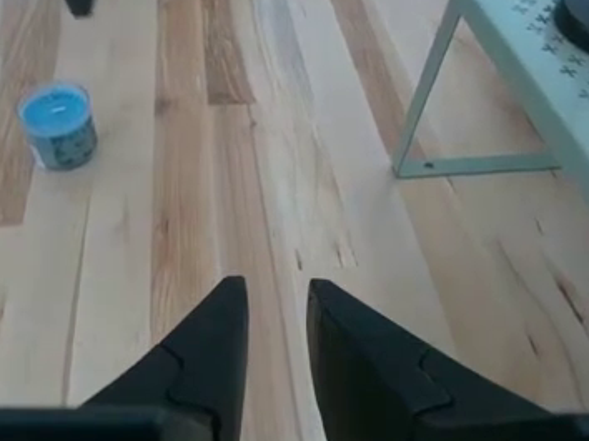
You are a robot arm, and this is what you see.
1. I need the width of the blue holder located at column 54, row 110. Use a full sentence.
The span of the blue holder located at column 54, row 110 from edge to edge is 45 mm.
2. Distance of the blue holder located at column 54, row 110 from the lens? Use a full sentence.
The blue holder located at column 54, row 110 is at a depth of 379 mm.
